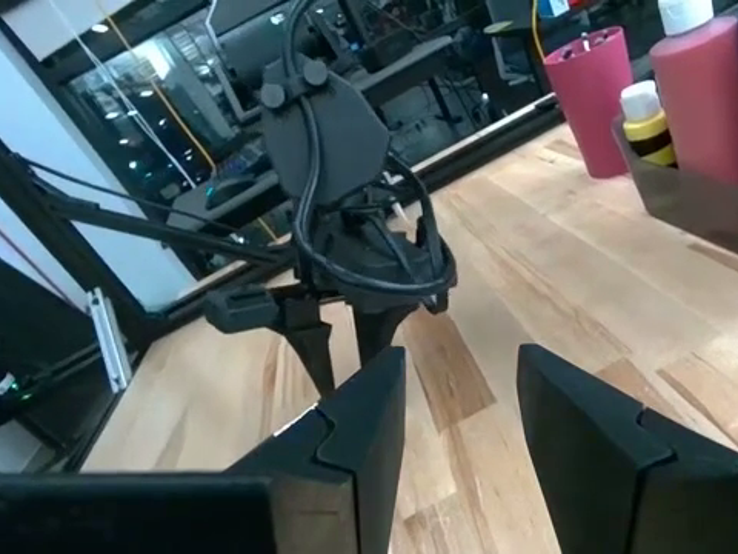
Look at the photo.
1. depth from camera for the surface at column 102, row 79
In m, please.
3.638
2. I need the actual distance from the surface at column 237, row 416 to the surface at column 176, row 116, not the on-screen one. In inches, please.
148.4
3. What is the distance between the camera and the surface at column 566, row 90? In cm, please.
46.9
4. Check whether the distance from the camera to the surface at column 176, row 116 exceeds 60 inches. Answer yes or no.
yes
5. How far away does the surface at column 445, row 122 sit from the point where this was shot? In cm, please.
387.0
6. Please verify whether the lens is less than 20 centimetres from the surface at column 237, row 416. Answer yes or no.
no
